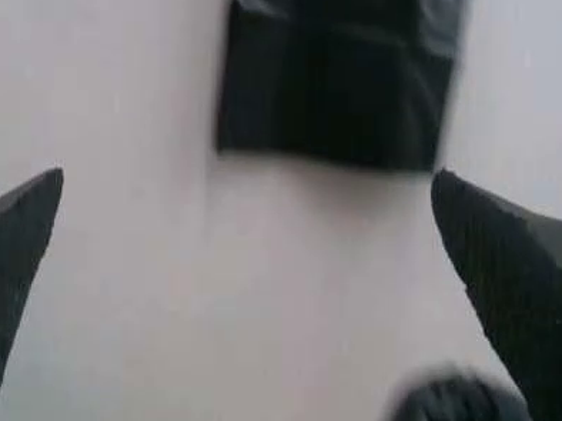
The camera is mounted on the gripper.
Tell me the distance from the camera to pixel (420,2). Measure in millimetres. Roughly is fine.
539mm
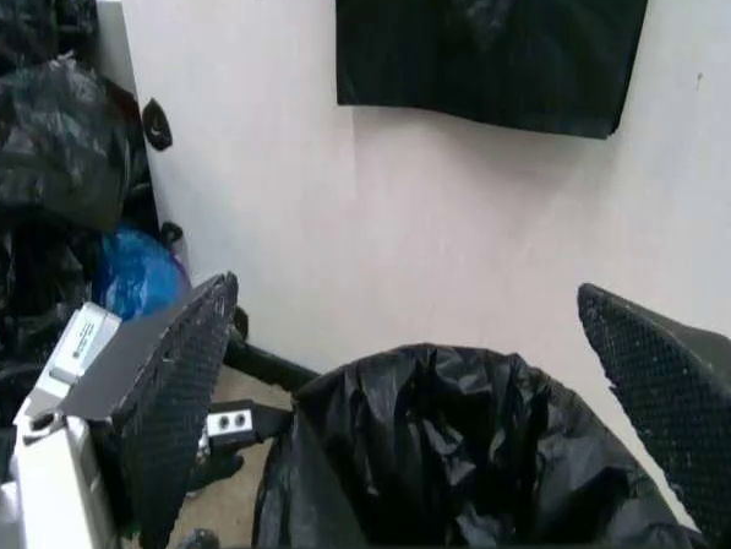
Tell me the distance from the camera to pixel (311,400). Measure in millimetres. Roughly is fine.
299mm
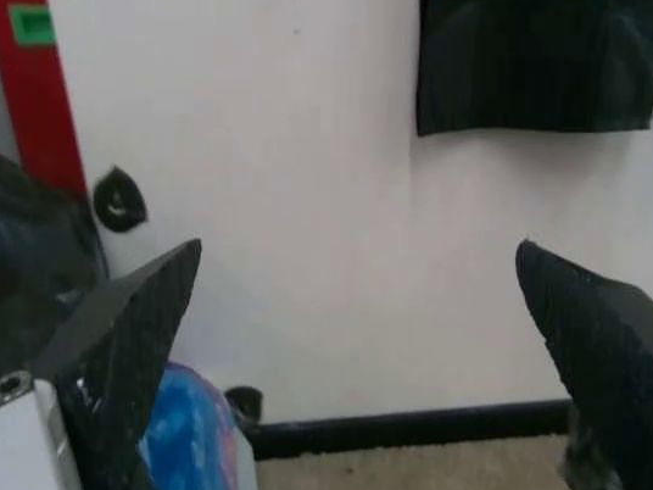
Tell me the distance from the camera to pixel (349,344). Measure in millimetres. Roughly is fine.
604mm
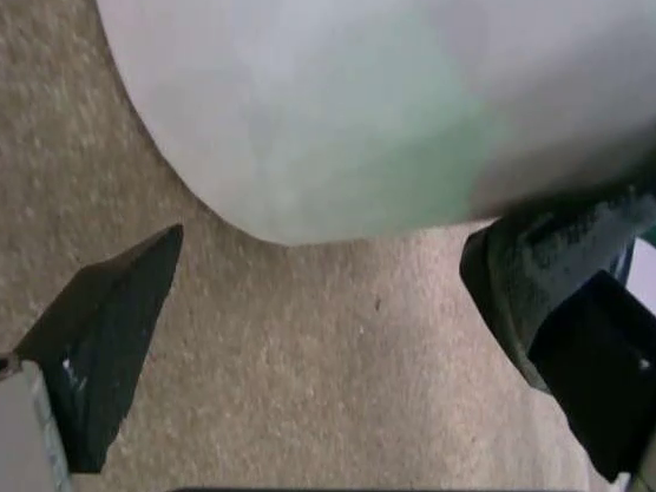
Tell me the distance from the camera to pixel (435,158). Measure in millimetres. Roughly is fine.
121mm
